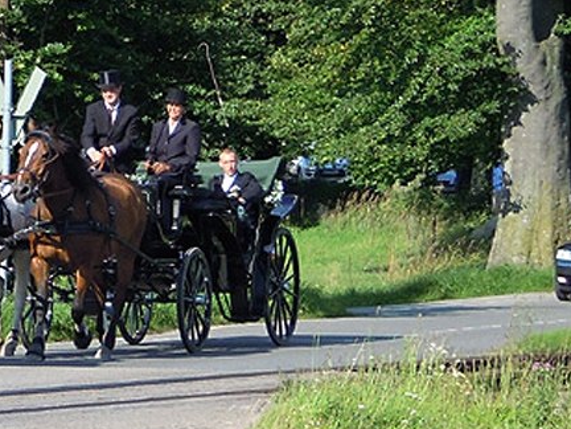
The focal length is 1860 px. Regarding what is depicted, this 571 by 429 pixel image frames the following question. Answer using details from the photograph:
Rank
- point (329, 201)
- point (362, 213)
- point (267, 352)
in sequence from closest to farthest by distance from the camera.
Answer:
point (267, 352)
point (362, 213)
point (329, 201)

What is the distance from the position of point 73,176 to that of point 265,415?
4880mm

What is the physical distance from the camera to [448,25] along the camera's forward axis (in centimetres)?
3747

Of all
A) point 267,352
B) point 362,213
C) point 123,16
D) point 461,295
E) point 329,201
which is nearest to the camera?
point 267,352

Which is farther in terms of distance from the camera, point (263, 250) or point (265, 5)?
point (265, 5)

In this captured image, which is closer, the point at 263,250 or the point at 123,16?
the point at 263,250

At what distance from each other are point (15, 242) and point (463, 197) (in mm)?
34305

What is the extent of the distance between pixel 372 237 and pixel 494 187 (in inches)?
119

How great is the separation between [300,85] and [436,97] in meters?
7.07

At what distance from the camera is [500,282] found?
3420 centimetres

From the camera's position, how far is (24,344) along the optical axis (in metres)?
17.7

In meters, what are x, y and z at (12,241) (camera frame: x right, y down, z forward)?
(-2.46, 0.25, 16.67)

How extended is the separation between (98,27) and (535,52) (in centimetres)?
866

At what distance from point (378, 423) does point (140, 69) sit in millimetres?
27640

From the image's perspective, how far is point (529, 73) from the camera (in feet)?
118

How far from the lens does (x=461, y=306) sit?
3017 cm

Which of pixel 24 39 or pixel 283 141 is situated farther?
pixel 283 141

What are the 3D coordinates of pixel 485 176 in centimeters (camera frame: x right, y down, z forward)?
(523, -99, 4923)

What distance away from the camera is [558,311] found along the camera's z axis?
29.0m

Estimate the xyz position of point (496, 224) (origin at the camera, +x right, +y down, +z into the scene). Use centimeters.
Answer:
(446, 21, 3999)

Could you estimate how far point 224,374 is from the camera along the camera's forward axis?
16130mm

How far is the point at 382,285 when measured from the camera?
33.3m

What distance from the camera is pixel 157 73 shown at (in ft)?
132
